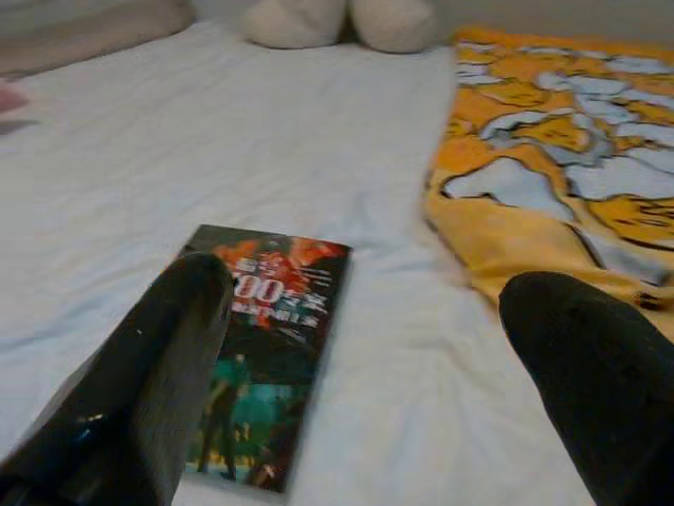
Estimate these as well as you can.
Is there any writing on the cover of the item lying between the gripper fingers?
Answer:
Yes, there is white lettering on its cover.
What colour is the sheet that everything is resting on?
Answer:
The sheet is white.
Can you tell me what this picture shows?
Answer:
A dark-covered book lies on a white sheet between two black gripper fingers, with a patterned yellow-orange cloth to the right and some soft, plush-looking things at the back.
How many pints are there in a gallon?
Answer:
There are eight pints in a gallon.
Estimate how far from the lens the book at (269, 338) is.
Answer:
0.300 m from the camera.
